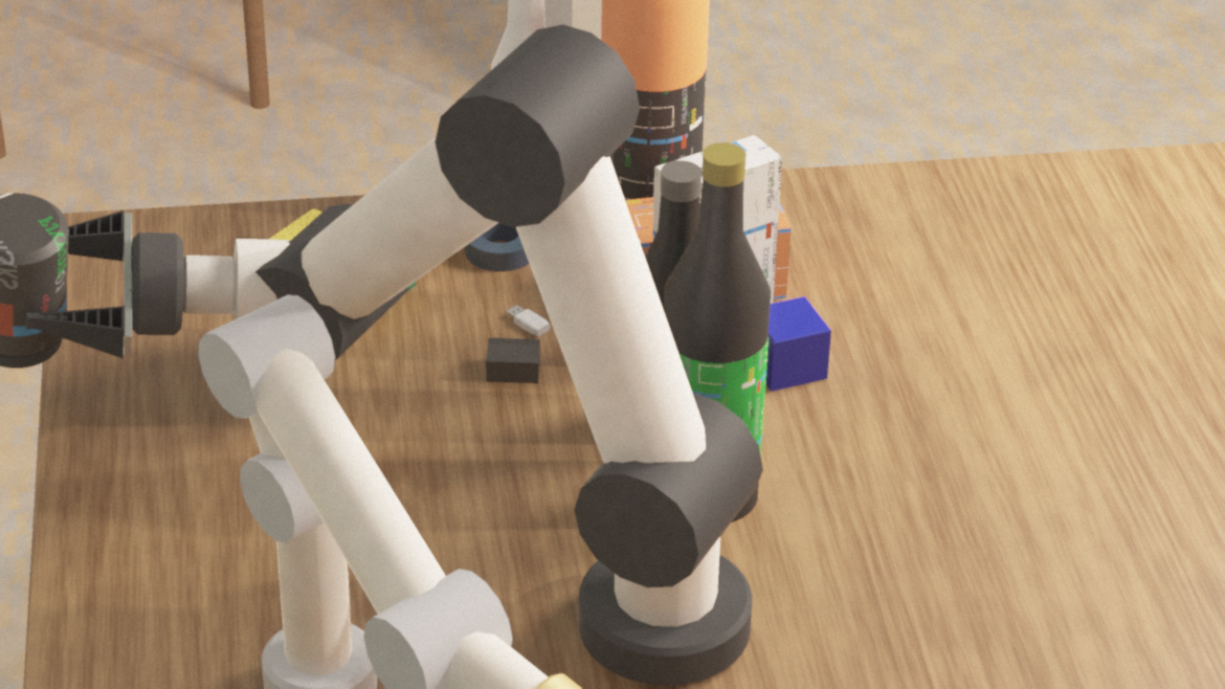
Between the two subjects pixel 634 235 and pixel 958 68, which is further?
pixel 958 68

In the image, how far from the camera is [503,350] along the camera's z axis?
208.5cm

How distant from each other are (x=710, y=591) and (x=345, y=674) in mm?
256

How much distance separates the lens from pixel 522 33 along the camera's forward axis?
2.173 metres

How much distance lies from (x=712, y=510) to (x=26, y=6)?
2529 millimetres

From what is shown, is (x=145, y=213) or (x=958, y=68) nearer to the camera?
(x=145, y=213)

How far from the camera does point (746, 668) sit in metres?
1.824

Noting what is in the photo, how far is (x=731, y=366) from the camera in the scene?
73.28 inches

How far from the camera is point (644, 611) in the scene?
1.803 meters

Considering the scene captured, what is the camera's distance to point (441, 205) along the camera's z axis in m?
1.742

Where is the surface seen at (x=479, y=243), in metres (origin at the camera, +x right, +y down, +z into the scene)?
(-0.111, -0.085, 2.208)

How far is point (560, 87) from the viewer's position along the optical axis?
1.624 meters

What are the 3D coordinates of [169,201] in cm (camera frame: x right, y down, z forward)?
(-60.1, -19.4, 356.6)

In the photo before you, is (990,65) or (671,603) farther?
(990,65)

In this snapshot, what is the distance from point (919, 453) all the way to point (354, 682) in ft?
1.659

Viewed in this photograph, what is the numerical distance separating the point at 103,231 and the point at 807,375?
56.2 centimetres

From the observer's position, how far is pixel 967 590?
1894 mm

